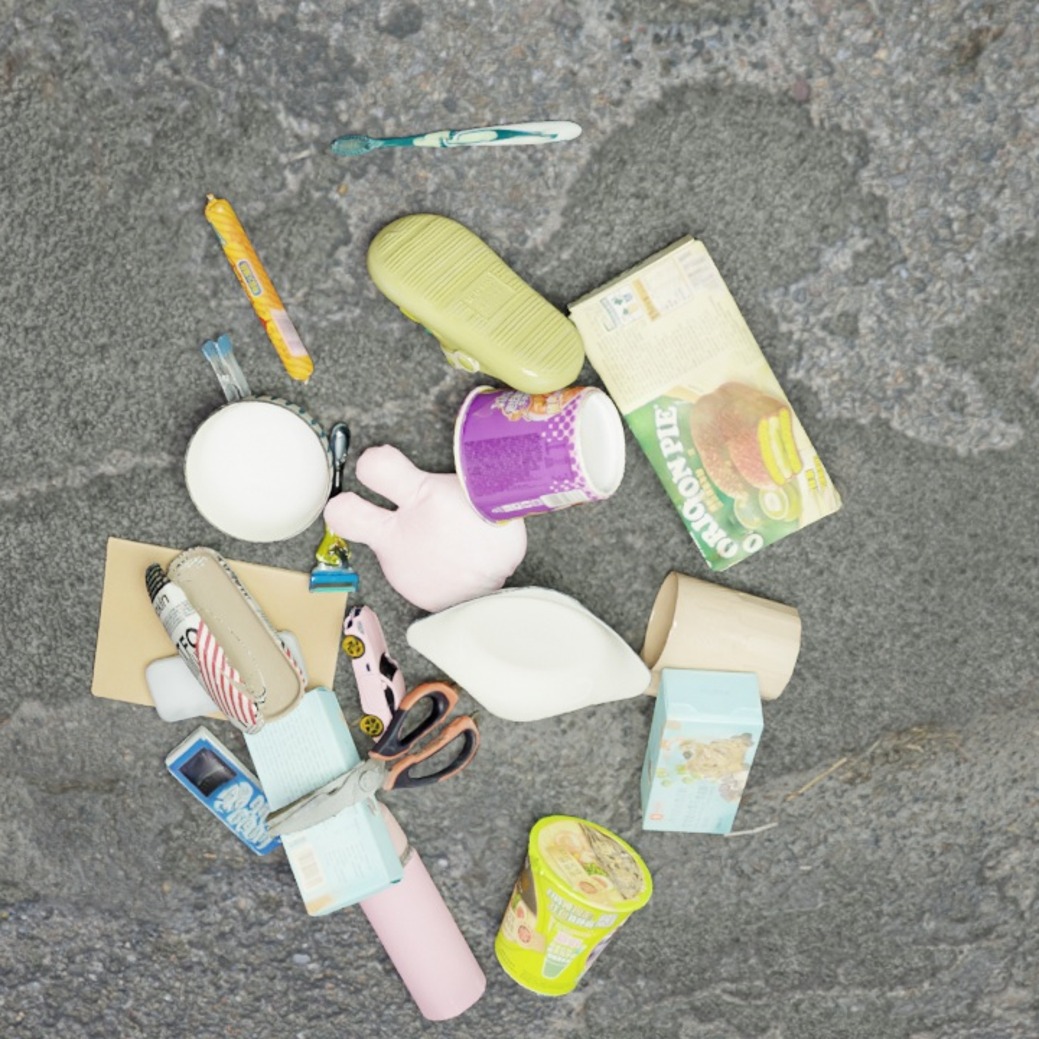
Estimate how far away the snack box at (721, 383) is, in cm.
102.6
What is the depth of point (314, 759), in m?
1.075
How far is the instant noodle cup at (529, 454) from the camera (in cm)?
100.4
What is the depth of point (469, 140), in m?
0.997
